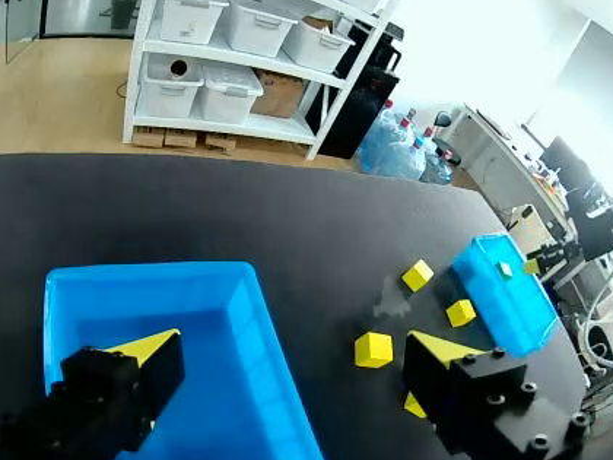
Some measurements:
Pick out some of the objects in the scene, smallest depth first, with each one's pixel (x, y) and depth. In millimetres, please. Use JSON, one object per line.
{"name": "yellow cube", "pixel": [371, 349], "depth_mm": 292}
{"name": "large blue plastic bin", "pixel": [518, 314], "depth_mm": 372}
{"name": "yellow cube", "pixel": [463, 311], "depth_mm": 386}
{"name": "yellow cube", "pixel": [419, 273], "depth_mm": 404}
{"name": "clear plastic storage box", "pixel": [162, 94], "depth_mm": 1287}
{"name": "clear plastic storage box", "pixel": [308, 46], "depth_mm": 1341}
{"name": "clear plastic storage box", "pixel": [229, 92], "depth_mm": 1395}
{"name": "cardboard box", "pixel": [142, 136], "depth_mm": 1401}
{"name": "cardboard box", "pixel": [174, 138], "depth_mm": 1478}
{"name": "cardboard box", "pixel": [282, 95], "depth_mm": 1659}
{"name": "large plastic water bottle", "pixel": [383, 129], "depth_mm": 1881}

